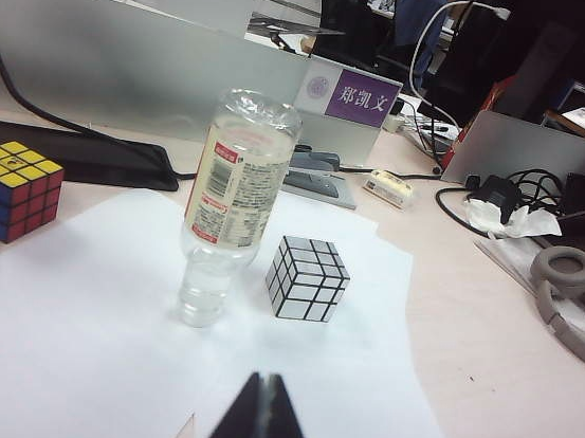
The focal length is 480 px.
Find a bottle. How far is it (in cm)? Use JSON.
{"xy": [235, 200], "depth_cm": 33.9}
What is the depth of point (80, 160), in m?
0.537
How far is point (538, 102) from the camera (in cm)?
107.6
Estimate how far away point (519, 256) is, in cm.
78.8
